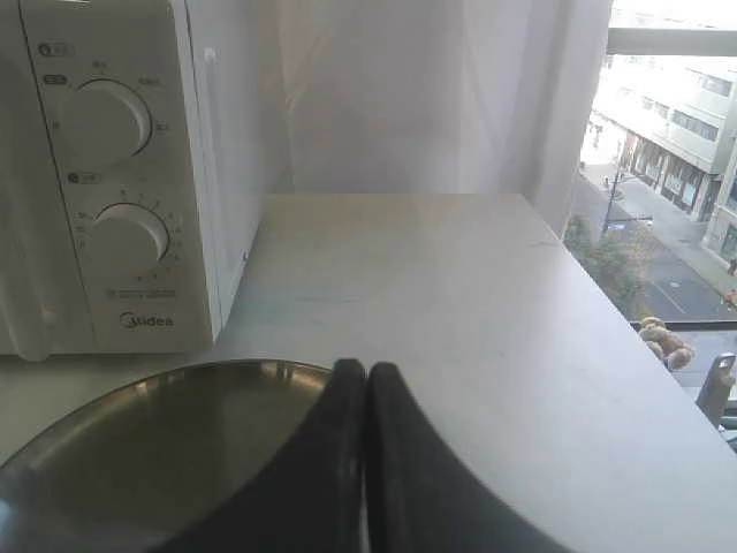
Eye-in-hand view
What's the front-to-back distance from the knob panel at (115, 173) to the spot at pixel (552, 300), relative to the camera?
178 mm.
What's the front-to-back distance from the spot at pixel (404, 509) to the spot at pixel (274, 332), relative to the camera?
400 mm.
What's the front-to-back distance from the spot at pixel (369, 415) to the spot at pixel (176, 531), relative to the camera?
197 mm.
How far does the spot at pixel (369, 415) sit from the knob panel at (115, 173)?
308 mm.
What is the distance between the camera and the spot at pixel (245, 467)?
332 mm.
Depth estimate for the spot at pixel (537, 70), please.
771 mm.
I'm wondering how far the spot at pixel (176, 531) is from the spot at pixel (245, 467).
51 mm.
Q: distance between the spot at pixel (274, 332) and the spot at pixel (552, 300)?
256 mm.
